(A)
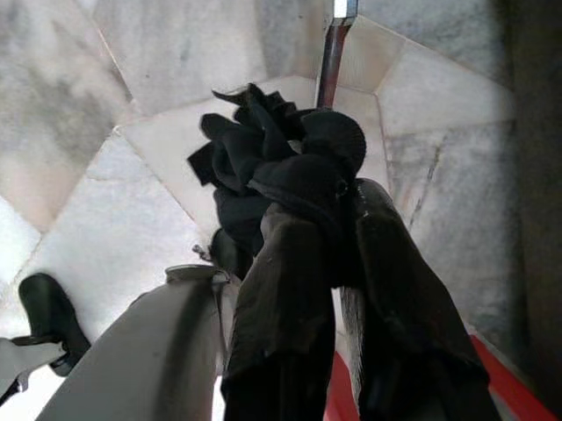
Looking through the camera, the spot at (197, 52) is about 634 millimetres away.
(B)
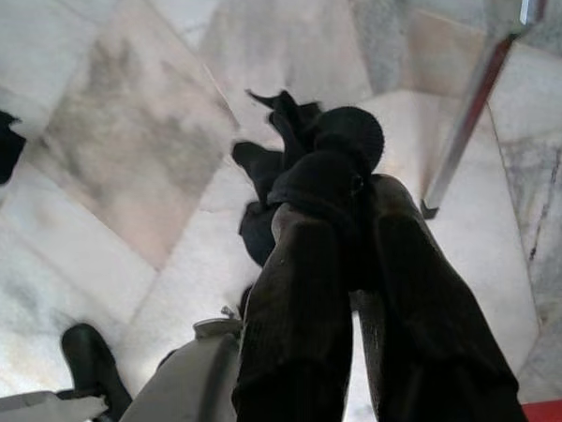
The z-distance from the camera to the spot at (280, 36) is 677 millimetres.
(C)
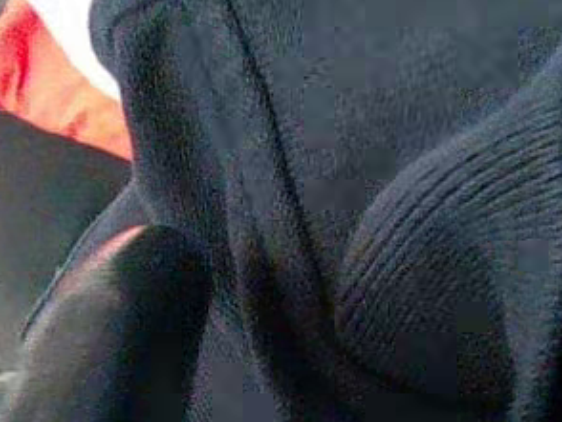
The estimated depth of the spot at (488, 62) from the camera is 92 millimetres.
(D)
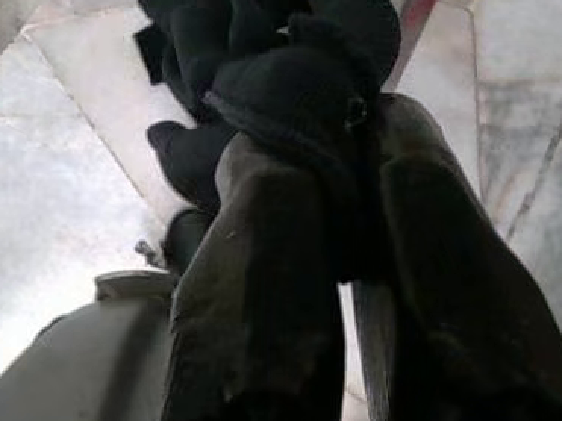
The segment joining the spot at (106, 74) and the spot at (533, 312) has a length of 621 millimetres.
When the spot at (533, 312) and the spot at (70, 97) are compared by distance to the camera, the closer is the spot at (533, 312).
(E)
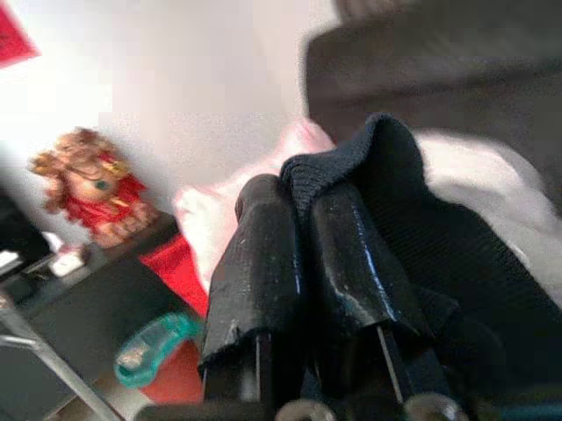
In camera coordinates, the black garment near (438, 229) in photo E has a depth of 99 millimetres.
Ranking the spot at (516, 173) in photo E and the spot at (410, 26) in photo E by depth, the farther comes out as the spot at (410, 26) in photo E.
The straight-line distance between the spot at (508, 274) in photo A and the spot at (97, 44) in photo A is 887 millimetres.
